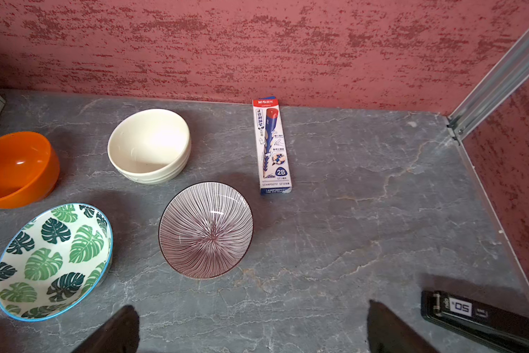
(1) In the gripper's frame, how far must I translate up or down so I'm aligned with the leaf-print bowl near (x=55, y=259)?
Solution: 133 mm down
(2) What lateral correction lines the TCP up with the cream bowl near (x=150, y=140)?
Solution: 162 mm left
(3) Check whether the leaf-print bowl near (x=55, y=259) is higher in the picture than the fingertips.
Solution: Yes
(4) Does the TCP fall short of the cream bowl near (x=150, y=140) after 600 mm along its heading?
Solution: No
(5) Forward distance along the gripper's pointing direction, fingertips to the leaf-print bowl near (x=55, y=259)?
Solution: 169 mm
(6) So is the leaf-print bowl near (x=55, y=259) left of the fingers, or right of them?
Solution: Left
